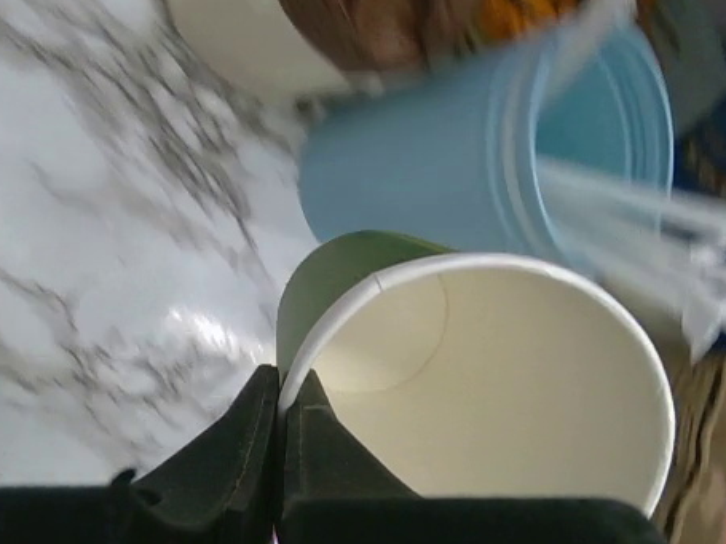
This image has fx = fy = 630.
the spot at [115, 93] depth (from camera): 11.5 inches.
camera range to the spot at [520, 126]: 9.6 inches.
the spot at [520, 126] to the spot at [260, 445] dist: 7.4 inches.
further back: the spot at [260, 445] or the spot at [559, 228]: The spot at [559, 228].
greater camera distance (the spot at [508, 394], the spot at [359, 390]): The spot at [359, 390].
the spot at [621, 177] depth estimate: 12.2 inches.
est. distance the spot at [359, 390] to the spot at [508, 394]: 2.1 inches.
